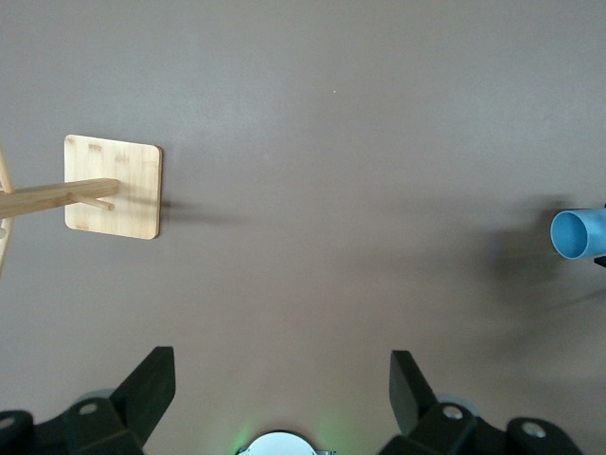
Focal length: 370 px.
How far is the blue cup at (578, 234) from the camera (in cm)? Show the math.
True size: about 7.5 cm
Endpoints: (577, 209), (579, 258)
Size in pixels = sqrt((579 - 577)^2 + (258 - 209)^2) = 49 px
Distance from the camera = focal length * true size / size in pixels = 370 * 7.5 / 49 = 56.6 cm
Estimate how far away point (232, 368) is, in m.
0.687
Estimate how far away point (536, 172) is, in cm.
59.5
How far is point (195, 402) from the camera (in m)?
0.706
